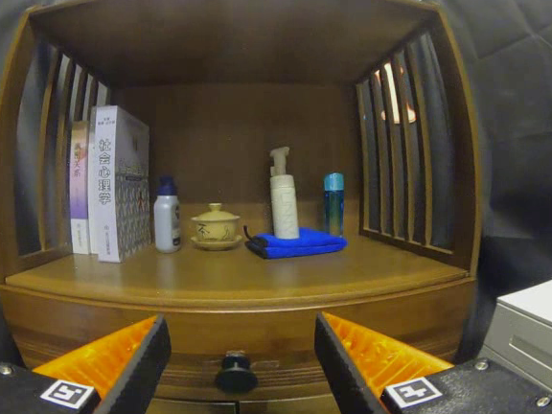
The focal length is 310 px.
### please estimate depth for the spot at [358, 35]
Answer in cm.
39.2

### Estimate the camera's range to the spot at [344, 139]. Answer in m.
0.649

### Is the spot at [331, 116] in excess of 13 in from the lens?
yes

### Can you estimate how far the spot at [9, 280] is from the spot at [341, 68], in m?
0.651

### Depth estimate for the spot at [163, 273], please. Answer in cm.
36.5

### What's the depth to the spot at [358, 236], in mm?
628

